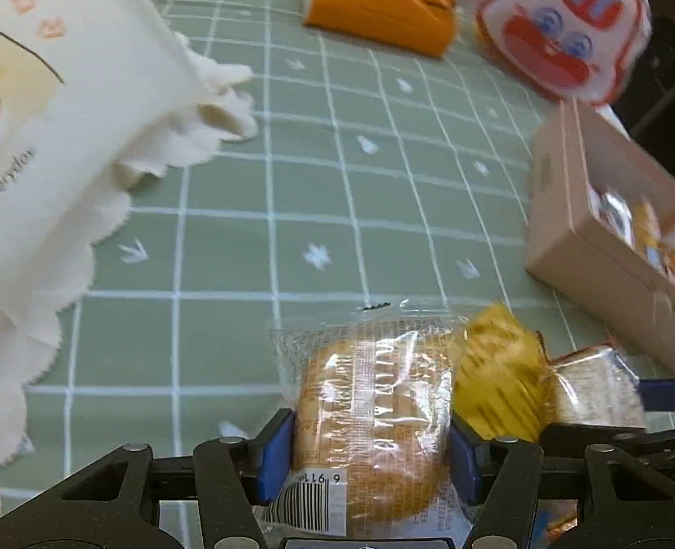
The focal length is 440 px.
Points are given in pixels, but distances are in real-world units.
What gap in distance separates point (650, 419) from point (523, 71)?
16.27 inches

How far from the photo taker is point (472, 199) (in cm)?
30.7

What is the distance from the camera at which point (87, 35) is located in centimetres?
17.0

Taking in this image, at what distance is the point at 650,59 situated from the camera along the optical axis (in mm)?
1627

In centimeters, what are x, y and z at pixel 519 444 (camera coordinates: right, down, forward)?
(4.3, 3.9, 9.0)

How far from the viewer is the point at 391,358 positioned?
0.14 meters

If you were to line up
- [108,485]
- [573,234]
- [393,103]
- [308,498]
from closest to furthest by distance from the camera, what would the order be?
1. [108,485]
2. [308,498]
3. [573,234]
4. [393,103]

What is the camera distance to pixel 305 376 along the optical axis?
0.13m

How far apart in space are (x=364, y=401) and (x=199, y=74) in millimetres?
231

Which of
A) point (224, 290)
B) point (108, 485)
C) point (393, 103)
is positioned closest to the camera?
point (108, 485)

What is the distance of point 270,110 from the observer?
0.29 metres

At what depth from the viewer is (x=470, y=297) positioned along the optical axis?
256mm

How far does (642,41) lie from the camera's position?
0.39m

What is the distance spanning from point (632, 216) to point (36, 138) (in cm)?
47.2

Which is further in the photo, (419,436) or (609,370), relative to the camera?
(609,370)

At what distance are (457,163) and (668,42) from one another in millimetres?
2278

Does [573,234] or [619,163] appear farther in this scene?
[619,163]

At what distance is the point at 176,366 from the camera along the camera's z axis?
0.18 m

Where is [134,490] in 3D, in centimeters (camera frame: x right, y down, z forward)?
(-4.0, 4.1, 7.1)

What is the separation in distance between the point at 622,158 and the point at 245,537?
451 mm

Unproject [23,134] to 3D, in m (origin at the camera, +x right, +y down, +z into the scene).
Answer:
(-0.140, -0.066, 0.151)

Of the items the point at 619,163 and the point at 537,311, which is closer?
the point at 537,311

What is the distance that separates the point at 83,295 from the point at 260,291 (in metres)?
0.09
